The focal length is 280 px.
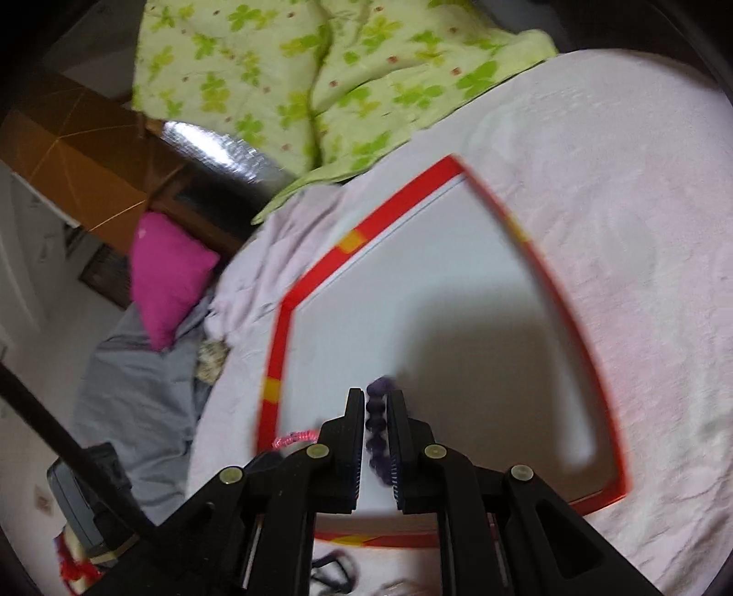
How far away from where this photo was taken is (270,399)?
27.1 centimetres

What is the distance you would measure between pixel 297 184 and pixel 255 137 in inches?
11.77

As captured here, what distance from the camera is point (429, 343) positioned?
17.7 centimetres

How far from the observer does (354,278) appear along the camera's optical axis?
282mm

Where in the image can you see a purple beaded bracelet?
[377,428]

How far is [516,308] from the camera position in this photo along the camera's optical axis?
14.2cm

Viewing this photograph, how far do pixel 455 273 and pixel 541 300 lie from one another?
0.068 metres

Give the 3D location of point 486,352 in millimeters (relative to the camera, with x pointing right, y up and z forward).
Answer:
(63, -16, 145)

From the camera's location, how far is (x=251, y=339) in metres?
0.519

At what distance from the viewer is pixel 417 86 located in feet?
1.396

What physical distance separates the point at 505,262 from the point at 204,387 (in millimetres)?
711

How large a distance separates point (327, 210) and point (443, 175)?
0.286 m

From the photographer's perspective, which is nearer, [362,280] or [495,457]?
[495,457]

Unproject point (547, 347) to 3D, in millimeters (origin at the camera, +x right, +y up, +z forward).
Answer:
(88, -12, 121)

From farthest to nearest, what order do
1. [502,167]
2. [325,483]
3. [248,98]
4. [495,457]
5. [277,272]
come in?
[248,98]
[277,272]
[502,167]
[495,457]
[325,483]

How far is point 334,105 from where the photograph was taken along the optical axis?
1.775 feet

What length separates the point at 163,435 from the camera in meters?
0.573

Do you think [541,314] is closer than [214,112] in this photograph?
Yes
